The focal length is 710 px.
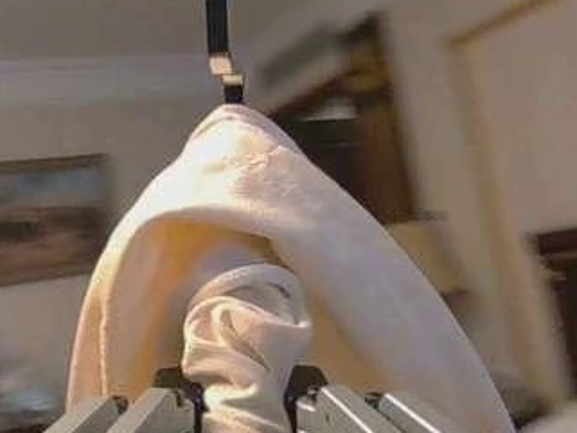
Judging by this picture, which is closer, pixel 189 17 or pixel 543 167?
pixel 543 167

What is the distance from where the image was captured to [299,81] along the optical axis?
382.9cm

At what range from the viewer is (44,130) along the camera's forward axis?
356.1 cm

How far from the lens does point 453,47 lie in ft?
9.520

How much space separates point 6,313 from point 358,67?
206.0 centimetres

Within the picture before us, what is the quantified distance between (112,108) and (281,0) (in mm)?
1065

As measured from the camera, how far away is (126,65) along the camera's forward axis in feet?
12.632

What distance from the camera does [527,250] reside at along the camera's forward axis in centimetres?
272.7

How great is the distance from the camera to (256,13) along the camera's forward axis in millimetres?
3644

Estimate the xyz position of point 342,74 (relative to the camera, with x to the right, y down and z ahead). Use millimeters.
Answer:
(250, -683, 3465)

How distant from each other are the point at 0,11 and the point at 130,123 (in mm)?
1074

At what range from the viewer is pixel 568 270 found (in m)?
2.526

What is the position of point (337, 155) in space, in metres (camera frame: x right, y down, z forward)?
(0.248, -0.328, 3.850)

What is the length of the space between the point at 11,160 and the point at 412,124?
1.951 meters

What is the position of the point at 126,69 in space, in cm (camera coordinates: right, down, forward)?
(-89.8, -82.0, 384.8)

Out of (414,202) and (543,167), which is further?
(414,202)

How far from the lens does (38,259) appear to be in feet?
11.295

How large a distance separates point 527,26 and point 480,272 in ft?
3.117

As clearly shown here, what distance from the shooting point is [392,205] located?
10.796 ft

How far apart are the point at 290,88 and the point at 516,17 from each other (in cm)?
149.3
